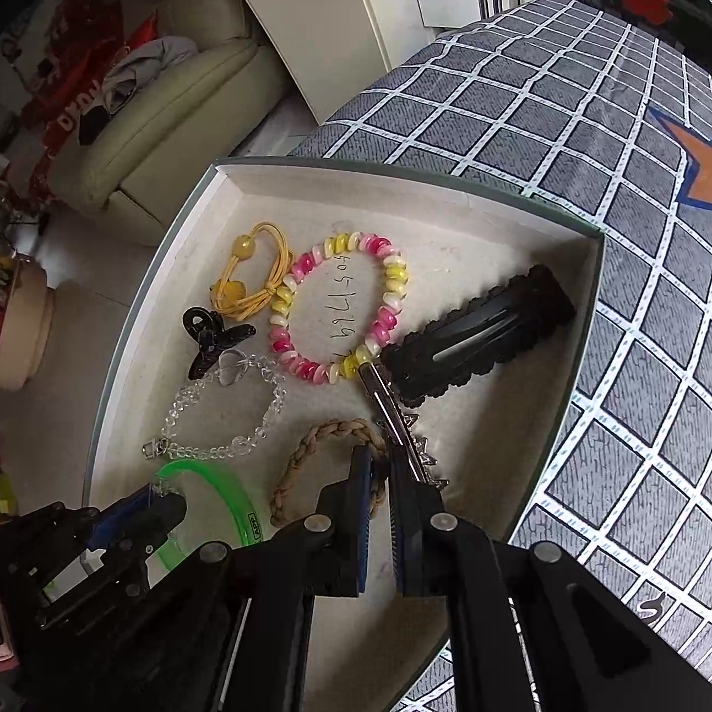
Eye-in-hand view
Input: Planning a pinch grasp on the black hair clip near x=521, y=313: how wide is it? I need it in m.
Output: around 0.027 m
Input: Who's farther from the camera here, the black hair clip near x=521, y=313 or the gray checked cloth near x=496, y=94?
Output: the gray checked cloth
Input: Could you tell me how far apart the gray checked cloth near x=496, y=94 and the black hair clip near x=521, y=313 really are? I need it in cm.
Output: around 16.8 cm
